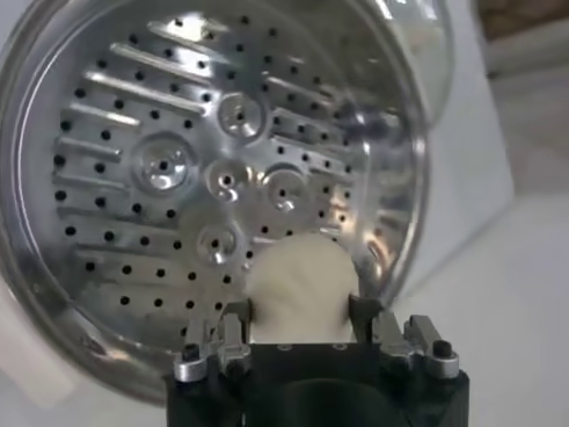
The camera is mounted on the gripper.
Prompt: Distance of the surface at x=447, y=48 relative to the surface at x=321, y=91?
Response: 0.394 m

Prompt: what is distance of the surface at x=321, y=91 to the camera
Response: 0.334 m

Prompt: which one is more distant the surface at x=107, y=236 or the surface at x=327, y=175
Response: The surface at x=327, y=175

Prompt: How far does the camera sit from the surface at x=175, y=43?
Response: 0.278 m

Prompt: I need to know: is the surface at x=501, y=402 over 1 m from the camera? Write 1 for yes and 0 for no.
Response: 0

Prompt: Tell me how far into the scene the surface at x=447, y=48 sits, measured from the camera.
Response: 0.613 m

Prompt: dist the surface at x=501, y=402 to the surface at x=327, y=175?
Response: 0.326 m

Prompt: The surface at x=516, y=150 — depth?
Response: 0.892 m

